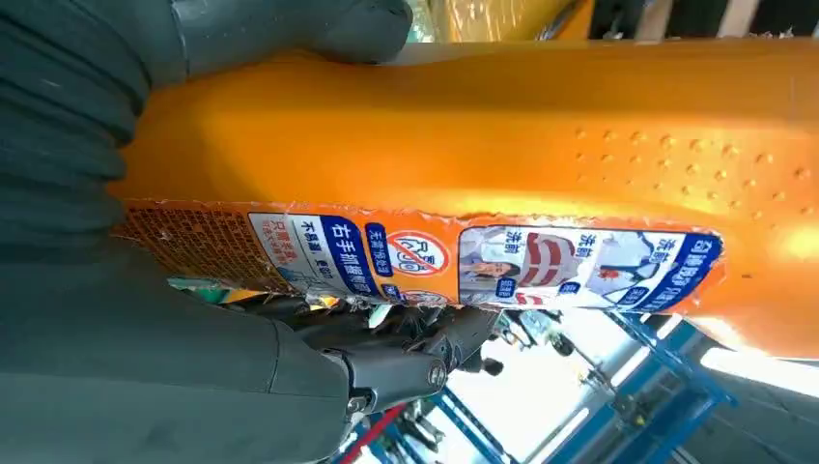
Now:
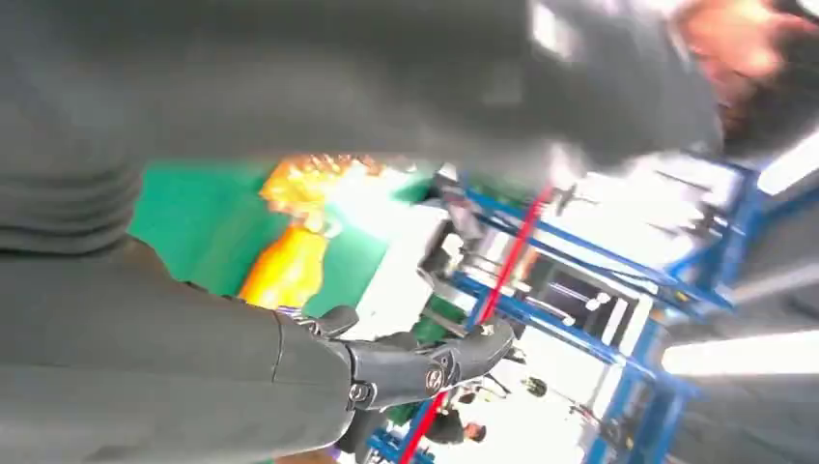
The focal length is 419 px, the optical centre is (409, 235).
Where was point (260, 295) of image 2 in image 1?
hidden
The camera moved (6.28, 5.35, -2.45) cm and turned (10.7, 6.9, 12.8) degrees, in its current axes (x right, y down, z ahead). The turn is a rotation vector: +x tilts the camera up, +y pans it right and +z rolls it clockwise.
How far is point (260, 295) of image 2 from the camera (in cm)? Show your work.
Match in image 1: hidden, so can't triangulate
Estimated depth ≈ 44.0 cm
